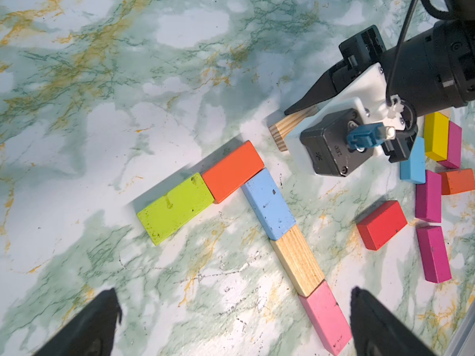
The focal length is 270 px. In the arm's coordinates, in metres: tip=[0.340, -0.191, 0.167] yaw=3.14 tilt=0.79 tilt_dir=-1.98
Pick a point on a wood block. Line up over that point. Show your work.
Wood block: pixel (292, 249)
Where the gripper would land: (164, 257)
Offset right in the picture ≈ 0.121 m
Offset up in the picture ≈ 0.003 m
Picture right, in the arm's axes = (cos(yaw), sin(yaw)) = (cos(3.14), sin(3.14)) = (-1.000, 0.002)
Picture up, in the arm's axes = (-sin(yaw), cos(yaw)) = (-0.002, -1.000)
Move = offset right * picture right + offset up * picture up = 0.121 * (-1.000, 0.002) + 0.003 * (-0.002, -1.000) = (-0.121, -0.003) m
Target = tip + move = (0.340, -0.191) + (-0.121, -0.003) = (0.219, -0.194) m
Length of the move = sqrt((-0.121)^2 + (-0.003)^2) = 0.121 m
Lined up before the move (within 0.02 m)? 0.121 >= 0.02, so no
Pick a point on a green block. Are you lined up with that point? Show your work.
Green block: pixel (172, 211)
Where the gripper would land: (164, 257)
Offset right in the picture ≈ 0.003 m
Offset up in the picture ≈ 0.036 m
Picture right, in the arm's axes = (cos(yaw), sin(yaw)) = (cos(3.14), sin(3.14)) = (-1.000, 0.002)
Picture up, in the arm's axes = (-sin(yaw), cos(yaw)) = (-0.002, -1.000)
Move = offset right * picture right + offset up * picture up = 0.003 * (-1.000, 0.002) + 0.036 * (-0.002, -1.000) = (-0.003, -0.036) m
Target = tip + move = (0.340, -0.191) + (-0.003, -0.036) = (0.337, -0.227) m
Length of the move = sqrt((-0.003)^2 + (-0.036)^2) = 0.036 m
Lined up (within 0.02 m)? 0.036 >= 0.02, so no
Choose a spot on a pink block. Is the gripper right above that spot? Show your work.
Pink block: pixel (321, 306)
Where the gripper would land: (164, 257)
Offset right in the picture ≈ 0.151 m
Offset up in the picture ≈ -0.048 m
Picture right, in the arm's axes = (cos(yaw), sin(yaw)) = (cos(3.14), sin(3.14)) = (-1.000, 0.002)
Picture up, in the arm's axes = (-sin(yaw), cos(yaw)) = (-0.002, -1.000)
Move = offset right * picture right + offset up * picture up = 0.151 * (-1.000, 0.002) + (-0.048) * (-0.002, -1.000) = (-0.151, 0.048) m
Target = tip + move = (0.340, -0.191) + (-0.151, 0.048) = (0.189, -0.143) m
Length of the move = sqrt((-0.151)^2 + 0.048^2) = 0.158 m
Lined up (within 0.02 m)? 0.158 >= 0.02, so no
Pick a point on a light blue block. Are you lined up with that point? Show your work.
Light blue block: pixel (260, 189)
Where the gripper would land: (164, 257)
Offset right in the picture ≈ 0.086 m
Offset up in the picture ≈ 0.056 m
Picture right, in the arm's axes = (cos(yaw), sin(yaw)) = (cos(3.14), sin(3.14)) = (-1.000, 0.002)
Picture up, in the arm's axes = (-sin(yaw), cos(yaw)) = (-0.002, -1.000)
Move = offset right * picture right + offset up * picture up = 0.086 * (-1.000, 0.002) + 0.056 * (-0.002, -1.000) = (-0.086, -0.056) m
Target = tip + move = (0.340, -0.191) + (-0.086, -0.056) = (0.254, -0.247) m
Length of the move = sqrt((-0.086)^2 + (-0.056)^2) = 0.103 m
Lined up (within 0.02 m)? 0.103 >= 0.02, so no
